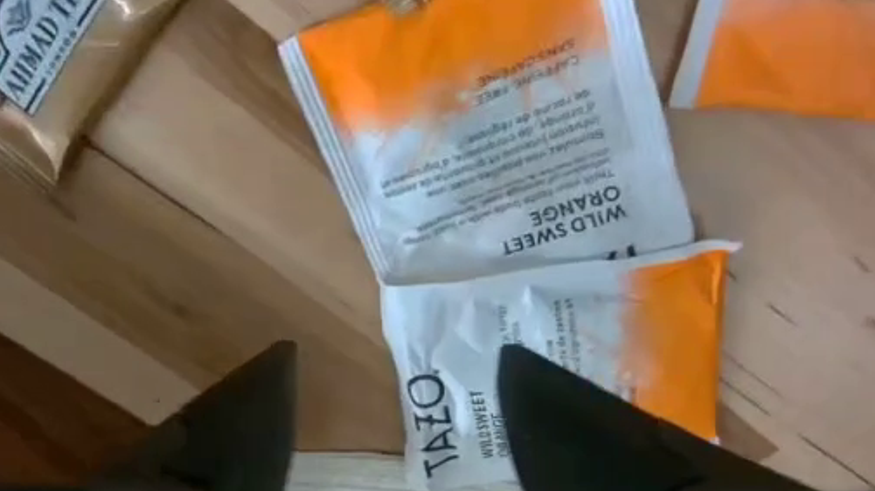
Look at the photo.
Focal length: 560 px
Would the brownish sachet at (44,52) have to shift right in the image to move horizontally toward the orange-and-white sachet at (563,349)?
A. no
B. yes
B. yes
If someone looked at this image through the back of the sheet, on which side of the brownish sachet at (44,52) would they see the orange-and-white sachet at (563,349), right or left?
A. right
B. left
B. left
